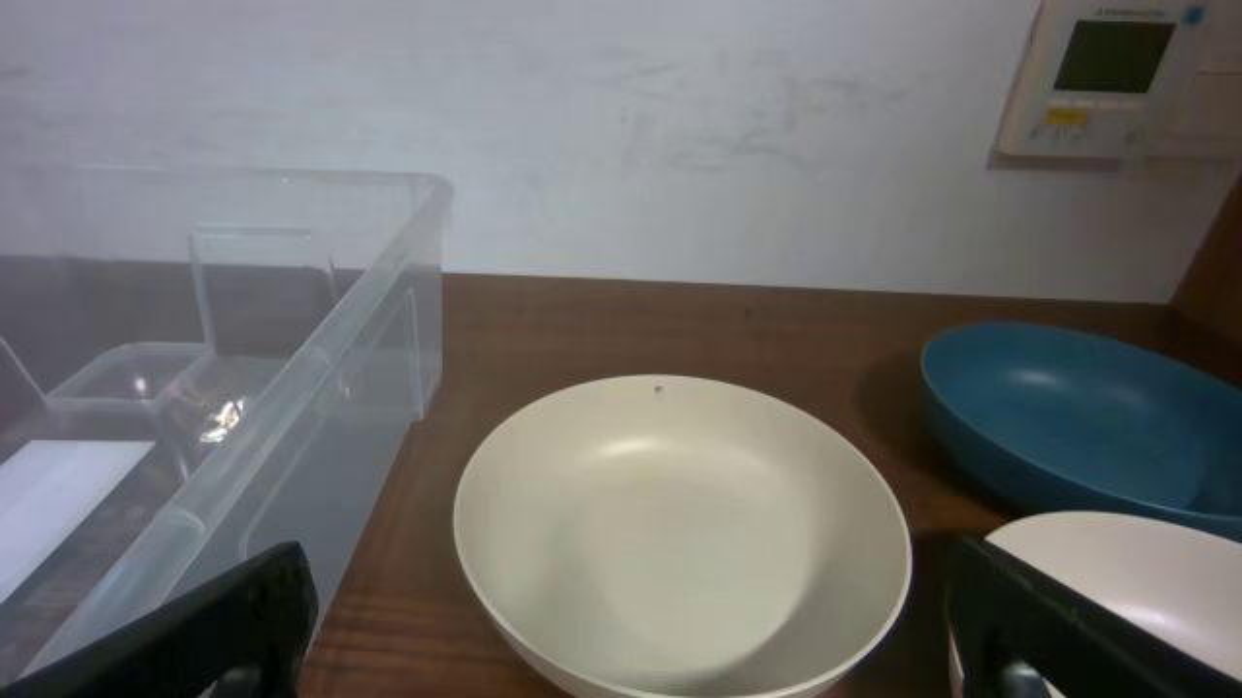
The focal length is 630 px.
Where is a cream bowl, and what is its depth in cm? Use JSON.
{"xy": [678, 524], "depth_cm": 34.0}
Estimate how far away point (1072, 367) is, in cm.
45.6
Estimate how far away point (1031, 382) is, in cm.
46.1
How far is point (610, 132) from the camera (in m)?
0.566
